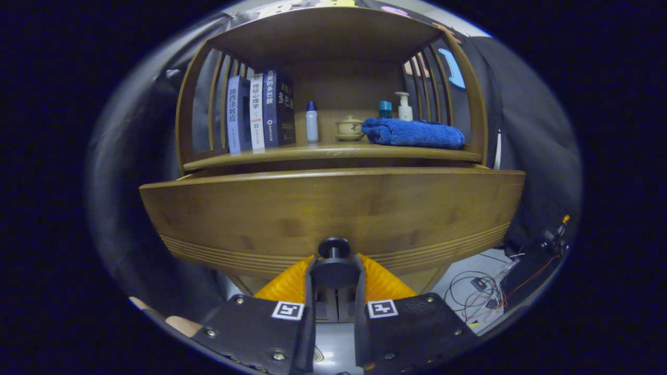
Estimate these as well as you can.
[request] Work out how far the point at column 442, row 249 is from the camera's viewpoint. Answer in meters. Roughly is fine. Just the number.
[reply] 0.15
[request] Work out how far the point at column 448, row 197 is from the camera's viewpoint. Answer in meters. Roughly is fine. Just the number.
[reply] 0.13
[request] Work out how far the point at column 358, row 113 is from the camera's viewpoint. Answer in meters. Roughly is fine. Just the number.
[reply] 0.50
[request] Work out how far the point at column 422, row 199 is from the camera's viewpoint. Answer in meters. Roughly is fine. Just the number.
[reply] 0.13
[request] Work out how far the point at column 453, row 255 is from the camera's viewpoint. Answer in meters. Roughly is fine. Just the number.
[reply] 0.15
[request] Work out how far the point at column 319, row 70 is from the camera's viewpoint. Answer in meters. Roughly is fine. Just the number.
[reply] 0.43
